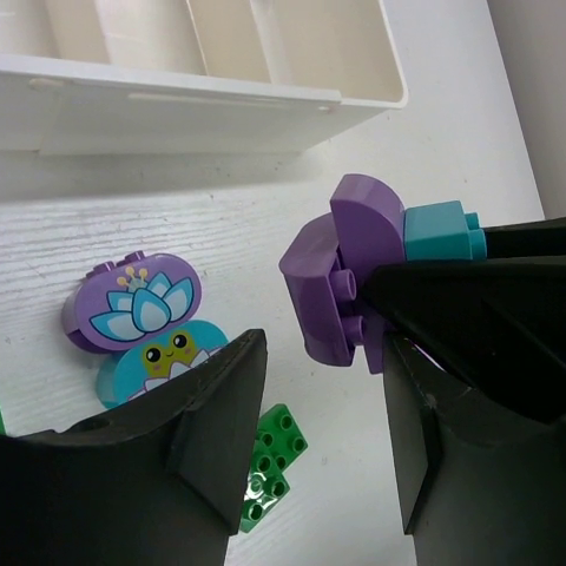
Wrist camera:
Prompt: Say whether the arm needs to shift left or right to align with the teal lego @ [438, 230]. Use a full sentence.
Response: The lateral correction needed for the teal lego @ [438, 230] is to the right.

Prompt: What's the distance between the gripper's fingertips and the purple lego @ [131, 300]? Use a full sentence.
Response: The purple lego @ [131, 300] is located 125 mm from the end effector's fingertips.

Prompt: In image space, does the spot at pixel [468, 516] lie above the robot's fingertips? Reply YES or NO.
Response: NO.

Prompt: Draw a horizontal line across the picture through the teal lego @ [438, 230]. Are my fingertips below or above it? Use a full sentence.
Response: In the picture, the fingertips are below the teal lego @ [438, 230].

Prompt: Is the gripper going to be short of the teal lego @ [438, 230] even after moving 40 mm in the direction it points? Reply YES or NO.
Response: NO

